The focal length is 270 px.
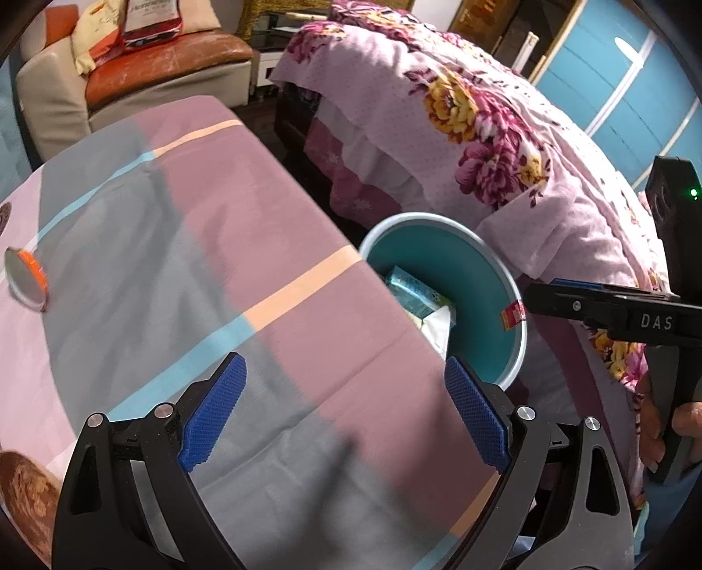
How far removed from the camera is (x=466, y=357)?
1.205 ft

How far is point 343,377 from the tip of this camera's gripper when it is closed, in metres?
0.031

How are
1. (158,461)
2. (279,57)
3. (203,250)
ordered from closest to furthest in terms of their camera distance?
(158,461) → (203,250) → (279,57)

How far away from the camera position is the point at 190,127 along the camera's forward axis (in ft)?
0.737

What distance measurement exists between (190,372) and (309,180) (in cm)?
89.0

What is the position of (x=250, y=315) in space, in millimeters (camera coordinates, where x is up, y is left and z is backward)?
(-18, 57, -157)

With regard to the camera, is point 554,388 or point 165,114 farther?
point 554,388

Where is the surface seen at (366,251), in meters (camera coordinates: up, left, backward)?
(0.034, -0.022, -0.263)

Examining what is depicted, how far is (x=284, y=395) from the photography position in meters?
0.140

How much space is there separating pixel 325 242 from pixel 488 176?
0.277 meters

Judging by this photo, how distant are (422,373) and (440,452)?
0.057 metres

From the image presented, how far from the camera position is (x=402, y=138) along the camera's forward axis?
40.2 cm

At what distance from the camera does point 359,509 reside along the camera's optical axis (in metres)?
0.117

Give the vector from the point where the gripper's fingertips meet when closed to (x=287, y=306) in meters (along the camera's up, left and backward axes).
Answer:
(0.022, 0.035, -0.035)

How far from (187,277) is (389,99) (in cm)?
41.9

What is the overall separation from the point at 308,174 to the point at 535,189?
799mm

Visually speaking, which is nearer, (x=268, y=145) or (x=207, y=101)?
(x=207, y=101)

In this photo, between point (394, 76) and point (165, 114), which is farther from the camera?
point (394, 76)

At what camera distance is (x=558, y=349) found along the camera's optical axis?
0.337m

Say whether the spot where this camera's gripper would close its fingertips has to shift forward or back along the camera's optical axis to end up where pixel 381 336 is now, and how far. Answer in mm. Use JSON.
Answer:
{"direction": "forward", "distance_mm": 42}

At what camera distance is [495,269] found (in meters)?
0.324

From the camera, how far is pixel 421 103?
34.8 centimetres

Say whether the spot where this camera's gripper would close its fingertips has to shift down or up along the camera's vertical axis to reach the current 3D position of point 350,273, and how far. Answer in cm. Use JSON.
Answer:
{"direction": "up", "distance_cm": 4.3}

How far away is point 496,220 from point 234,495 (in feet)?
1.330

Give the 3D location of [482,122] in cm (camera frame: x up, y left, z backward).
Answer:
(23.7, -20.1, -30.0)

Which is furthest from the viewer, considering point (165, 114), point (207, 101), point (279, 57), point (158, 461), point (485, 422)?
point (279, 57)

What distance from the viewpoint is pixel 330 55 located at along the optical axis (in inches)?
15.92
